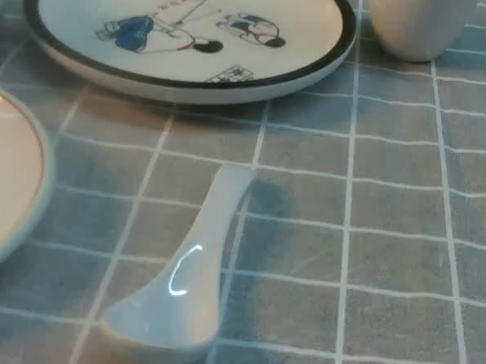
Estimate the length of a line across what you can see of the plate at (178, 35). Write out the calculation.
Actual size ~ 17.0 cm
Edge pixels: (34, 36), (354, 36)
Size in the image = 354 - 34 = 320 px
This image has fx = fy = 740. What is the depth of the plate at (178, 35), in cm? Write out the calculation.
Depth = focal length * actual size / size in the image = 740 * 17.0 / 320 = 39.3 cm
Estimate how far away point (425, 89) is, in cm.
43.2
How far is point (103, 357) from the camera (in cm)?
26.8
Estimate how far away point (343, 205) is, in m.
0.35
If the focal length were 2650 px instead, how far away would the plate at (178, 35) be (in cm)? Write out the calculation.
Depth = focal length * actual size / size in the image = 2650 * 17.0 / 320 = 140.8 cm
